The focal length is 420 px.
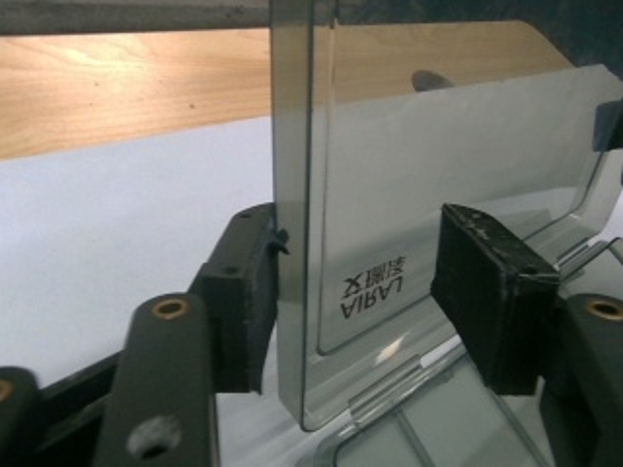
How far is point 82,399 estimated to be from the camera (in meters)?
0.064

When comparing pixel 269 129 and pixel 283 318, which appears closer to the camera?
pixel 283 318

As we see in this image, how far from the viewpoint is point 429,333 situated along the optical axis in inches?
6.41

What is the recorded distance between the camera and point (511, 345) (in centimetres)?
7.5

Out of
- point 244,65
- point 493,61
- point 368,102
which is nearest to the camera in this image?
point 368,102

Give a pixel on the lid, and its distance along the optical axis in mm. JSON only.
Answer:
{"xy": [446, 146], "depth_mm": 129}

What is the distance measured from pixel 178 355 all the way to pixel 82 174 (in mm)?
148

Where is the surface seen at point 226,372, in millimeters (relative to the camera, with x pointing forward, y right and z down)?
(78, -16, 26)

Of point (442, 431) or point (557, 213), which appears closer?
point (442, 431)

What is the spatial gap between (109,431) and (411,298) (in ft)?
0.390

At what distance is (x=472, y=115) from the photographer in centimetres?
13.3

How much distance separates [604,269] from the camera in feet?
0.726

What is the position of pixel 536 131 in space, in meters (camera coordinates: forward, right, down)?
(0.173, 0.093, -0.042)

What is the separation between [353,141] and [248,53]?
227 millimetres

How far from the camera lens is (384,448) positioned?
158 mm

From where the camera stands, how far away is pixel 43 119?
209 mm

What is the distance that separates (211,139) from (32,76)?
10.3cm

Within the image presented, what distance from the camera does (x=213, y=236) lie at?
0.183 meters
